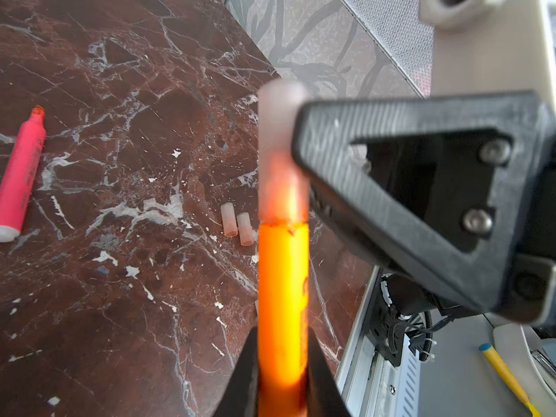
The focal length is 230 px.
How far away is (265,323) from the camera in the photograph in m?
0.064

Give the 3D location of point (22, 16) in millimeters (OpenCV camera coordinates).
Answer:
(-277, -195, 260)

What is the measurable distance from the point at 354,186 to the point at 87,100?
31.5cm

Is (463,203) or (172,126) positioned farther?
(172,126)

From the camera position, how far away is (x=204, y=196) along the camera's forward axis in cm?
28.3

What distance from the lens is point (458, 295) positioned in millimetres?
72

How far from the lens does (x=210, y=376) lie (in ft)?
0.651

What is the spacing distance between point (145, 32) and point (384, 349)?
1.845ft

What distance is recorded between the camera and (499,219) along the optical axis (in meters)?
0.070

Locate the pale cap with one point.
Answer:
(278, 144)

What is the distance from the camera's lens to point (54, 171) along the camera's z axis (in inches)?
8.13

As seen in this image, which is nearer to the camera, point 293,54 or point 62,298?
point 62,298

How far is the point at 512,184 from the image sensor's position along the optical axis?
0.230 ft

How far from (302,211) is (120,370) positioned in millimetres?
191

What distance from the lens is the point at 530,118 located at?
0.070m

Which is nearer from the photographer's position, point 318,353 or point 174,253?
point 318,353

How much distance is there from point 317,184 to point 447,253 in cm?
4.5

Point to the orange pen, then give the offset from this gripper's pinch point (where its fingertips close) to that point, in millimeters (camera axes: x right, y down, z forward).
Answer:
(282, 288), offset (0, -31, -32)

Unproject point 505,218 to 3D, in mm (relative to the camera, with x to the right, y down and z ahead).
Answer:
(70, 3, 70)
